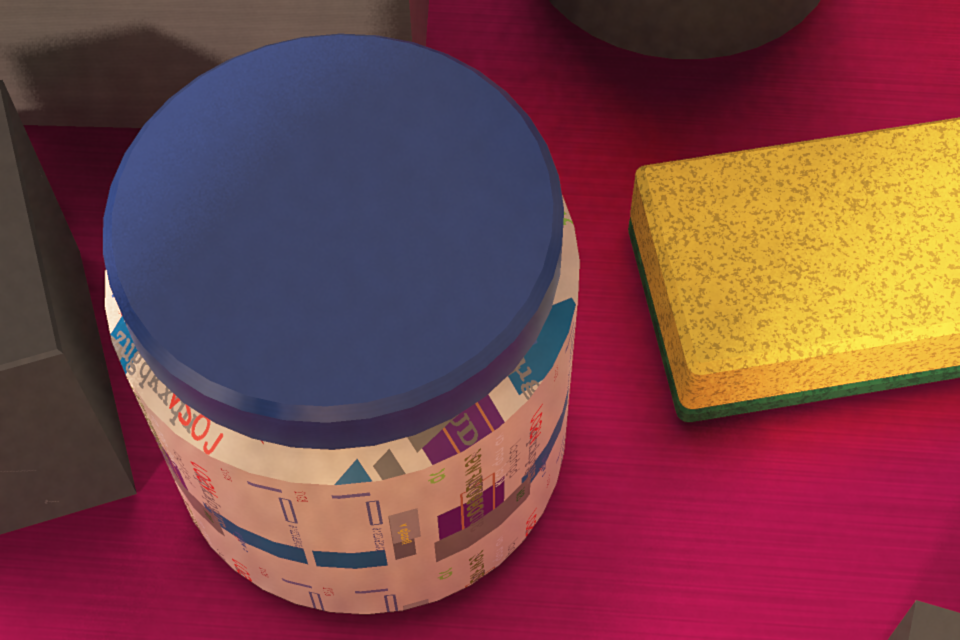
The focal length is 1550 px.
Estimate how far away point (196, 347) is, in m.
0.26
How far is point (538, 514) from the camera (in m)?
0.34
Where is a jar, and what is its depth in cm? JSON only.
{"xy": [348, 316], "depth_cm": 26.4}
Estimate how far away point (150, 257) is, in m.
0.27
